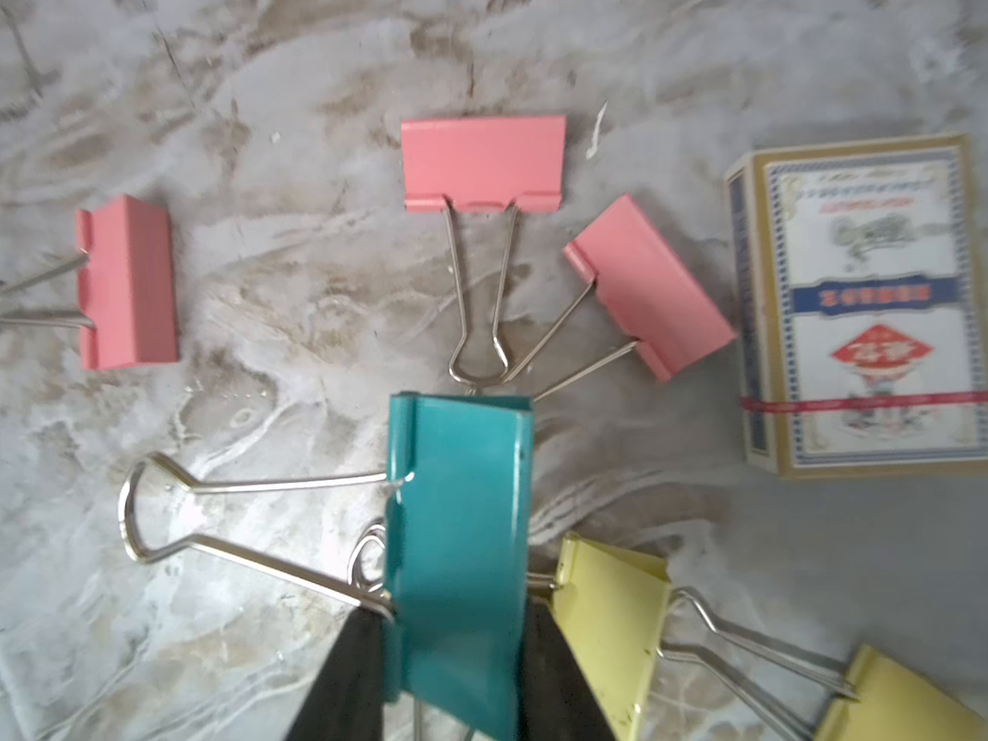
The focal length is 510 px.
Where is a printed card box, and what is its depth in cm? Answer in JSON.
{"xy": [868, 384], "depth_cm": 14.2}
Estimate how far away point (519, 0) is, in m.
0.174
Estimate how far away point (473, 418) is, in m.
0.084
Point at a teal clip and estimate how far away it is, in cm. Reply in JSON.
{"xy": [459, 463], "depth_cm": 8.5}
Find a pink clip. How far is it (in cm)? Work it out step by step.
Pixel: (661, 309)
Opposite edges: (593, 221), (699, 358)
Apparent span = √((699 − 593)² + (358 − 221)²) = 173 px
True span ≈ 4.9 cm
Depth = focal length × true span ÷ apparent span = 510 × 4.9 ÷ 173 = 14.4 cm
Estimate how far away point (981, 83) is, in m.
0.161
